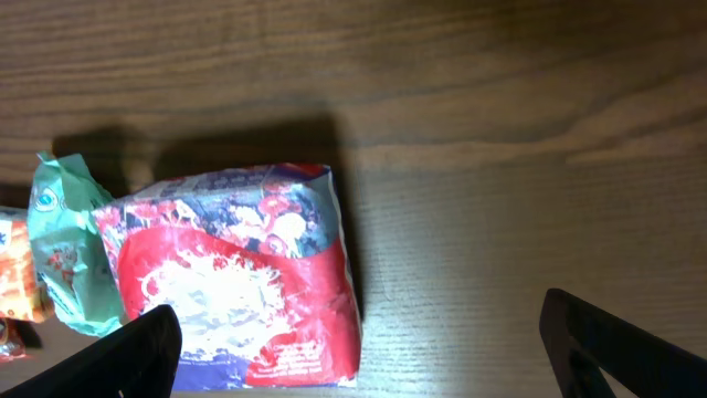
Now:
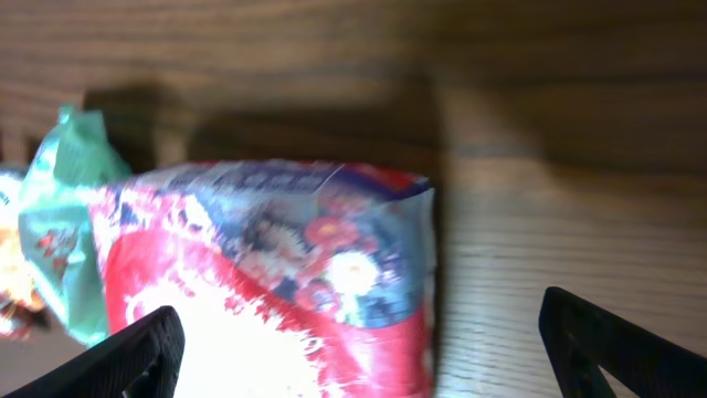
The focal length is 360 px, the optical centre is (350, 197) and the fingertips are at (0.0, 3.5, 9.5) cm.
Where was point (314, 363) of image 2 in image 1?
[276, 285]
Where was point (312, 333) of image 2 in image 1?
[272, 267]
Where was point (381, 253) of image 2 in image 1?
[305, 211]
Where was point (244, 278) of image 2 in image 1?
[225, 243]
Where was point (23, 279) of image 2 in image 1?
[22, 301]
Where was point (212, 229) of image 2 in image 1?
[197, 218]
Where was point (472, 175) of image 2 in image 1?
[358, 159]
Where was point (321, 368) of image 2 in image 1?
[281, 287]
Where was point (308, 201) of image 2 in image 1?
[257, 189]
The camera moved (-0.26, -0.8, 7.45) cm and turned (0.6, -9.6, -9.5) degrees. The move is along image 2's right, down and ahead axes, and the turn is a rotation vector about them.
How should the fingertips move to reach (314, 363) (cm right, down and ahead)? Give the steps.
In image 1: (276, 285)
Lens distortion: small
Without the rotation = (276, 285) rotated by (-0.6, 9.6, 9.5) degrees = (324, 279)
Shift in y = 279 - 363 = -84 px
Pixels from centre = 279 - 197 = 82 px
Depth = (focal length * move down - pixels from centre * move ahead) / shift = (360 * (-0.8) - 82 * 7.45) / (-84) = (-288 - 610.9) / (-84) = -898.9 / (-84) = 10.7 cm
Right of the camera = (x - centre x) * depth / focal length = (314 - 350) * 10.7 / 360 = -1.1 cm
Down from the camera = (y - centre y) * depth / focal length = (363 - 197) * 10.7 / 360 = 4.9 cm
From the fingertips = (right, down, depth) - fingertips = (-1.1, 4.9, 10.7) - (0.0, 3.5, 9.5) = (-1.1, 1.4, 1.2) cm
Between the fingers? no
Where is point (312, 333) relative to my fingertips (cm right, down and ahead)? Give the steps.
In image 1: (272, 267)
Lens distortion: small
Without the rotation = (272, 267) rotated by (-0.6, 9.6, 9.5) degrees = (323, 261)
Shift in y = 261 - 333 = -72 px
Pixels from centre = 261 - 197 = 64 px
Depth = (focal length * move down - pixels from centre * move ahead) / shift = (360 * (-0.8) - 64 * 7.45) / (-72) = (-288 - 476.8) / (-72) = -764.8 / (-72) = 10.6 cm
Right of the camera = (x - centre x) * depth / focal length = (312 - 350) * 10.6 / 360 = -1.1 cm
Down from the camera = (y - centre y) * depth / focal length = (333 - 197) * 10.6 / 360 = 4.0 cm
From the fingertips = (right, down, depth) - fingertips = (-1.1, 4.0, 10.6) - (0.0, 3.5, 9.5) = (-1.1, 0.5, 1.1) cm
Between the fingers? maybe
